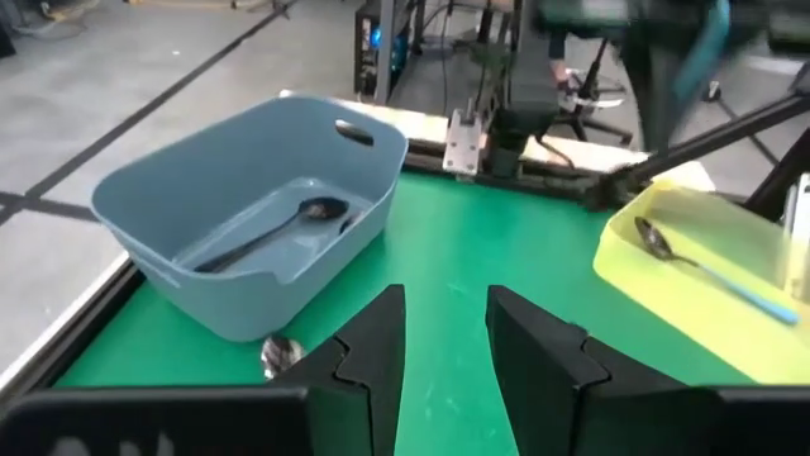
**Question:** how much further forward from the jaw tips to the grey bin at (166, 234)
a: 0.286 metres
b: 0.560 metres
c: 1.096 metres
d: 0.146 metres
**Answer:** a

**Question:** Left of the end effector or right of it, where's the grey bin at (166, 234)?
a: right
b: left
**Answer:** b

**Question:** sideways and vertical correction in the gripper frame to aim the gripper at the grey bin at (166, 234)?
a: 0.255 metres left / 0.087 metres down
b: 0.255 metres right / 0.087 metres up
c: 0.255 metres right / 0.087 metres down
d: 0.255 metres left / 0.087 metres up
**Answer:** a

